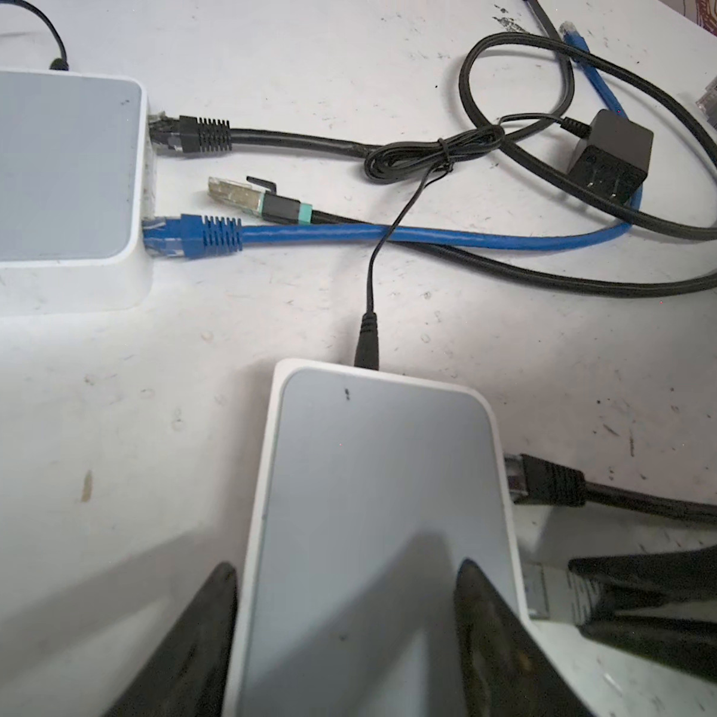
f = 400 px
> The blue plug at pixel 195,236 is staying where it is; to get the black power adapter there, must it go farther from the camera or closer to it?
Closer
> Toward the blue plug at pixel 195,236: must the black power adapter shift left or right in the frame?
Left
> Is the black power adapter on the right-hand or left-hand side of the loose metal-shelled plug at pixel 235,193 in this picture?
Right
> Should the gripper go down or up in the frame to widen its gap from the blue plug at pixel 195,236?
Down
